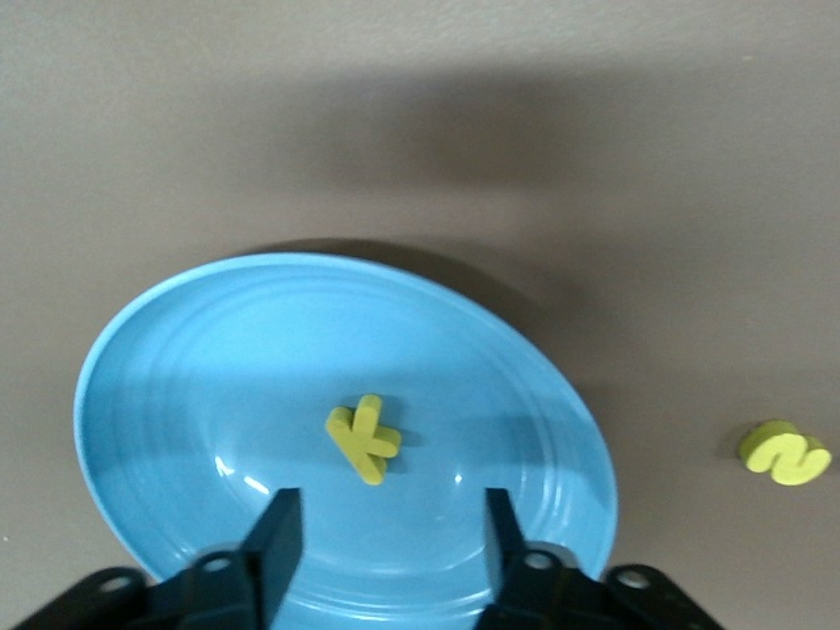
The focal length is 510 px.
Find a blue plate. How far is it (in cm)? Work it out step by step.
Position in the image: (211, 383)
Endpoints: (76, 441), (603, 441)
Apparent size = 603 − 76 = 527 px
Physical size ≈ 18.3 cm
Depth = focal length × physical size ÷ apparent size = 510 × 18.3 ÷ 527 = 17.7 cm
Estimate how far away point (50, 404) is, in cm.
21.5
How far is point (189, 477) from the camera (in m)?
0.21
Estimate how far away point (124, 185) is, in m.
0.17
